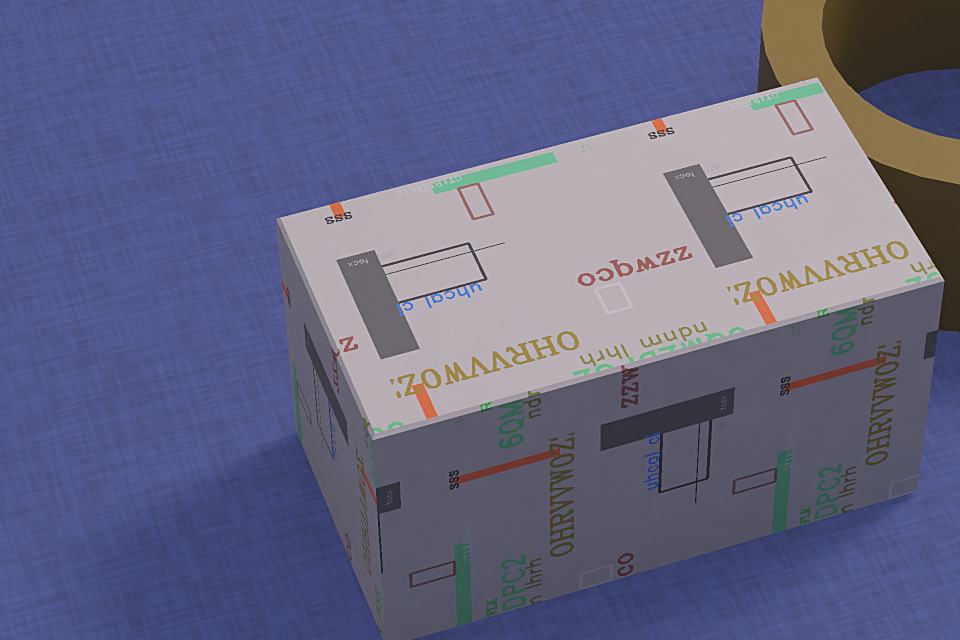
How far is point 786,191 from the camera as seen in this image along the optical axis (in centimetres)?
67.7

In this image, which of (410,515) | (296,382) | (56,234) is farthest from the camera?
(56,234)

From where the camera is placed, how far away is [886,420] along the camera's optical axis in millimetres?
687

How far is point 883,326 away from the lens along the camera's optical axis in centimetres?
66.3

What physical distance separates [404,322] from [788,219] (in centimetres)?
8.5

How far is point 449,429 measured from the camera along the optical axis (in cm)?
63.9

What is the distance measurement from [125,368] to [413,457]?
4.78 inches

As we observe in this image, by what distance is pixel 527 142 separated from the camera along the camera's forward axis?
31.03 inches

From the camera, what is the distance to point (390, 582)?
668mm

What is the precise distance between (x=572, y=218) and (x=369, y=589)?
91 millimetres

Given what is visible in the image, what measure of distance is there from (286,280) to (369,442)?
60 mm

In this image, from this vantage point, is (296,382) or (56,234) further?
(56,234)

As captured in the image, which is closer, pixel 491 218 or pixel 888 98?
pixel 491 218

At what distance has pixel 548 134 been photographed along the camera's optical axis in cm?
79.0

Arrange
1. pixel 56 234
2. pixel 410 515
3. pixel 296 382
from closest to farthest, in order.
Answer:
pixel 410 515, pixel 296 382, pixel 56 234

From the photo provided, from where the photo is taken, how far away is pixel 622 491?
673 millimetres

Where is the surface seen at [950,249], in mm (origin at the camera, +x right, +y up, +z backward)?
(107, 16, -723)

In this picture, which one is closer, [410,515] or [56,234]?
[410,515]

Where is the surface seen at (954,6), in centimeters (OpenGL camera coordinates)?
(11.7, 7.7, -78.8)

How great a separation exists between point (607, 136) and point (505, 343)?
2.52 inches

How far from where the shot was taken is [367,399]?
2.097 ft

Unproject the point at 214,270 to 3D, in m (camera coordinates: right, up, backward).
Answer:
(-0.063, 0.012, -0.761)

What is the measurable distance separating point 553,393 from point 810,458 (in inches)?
2.91
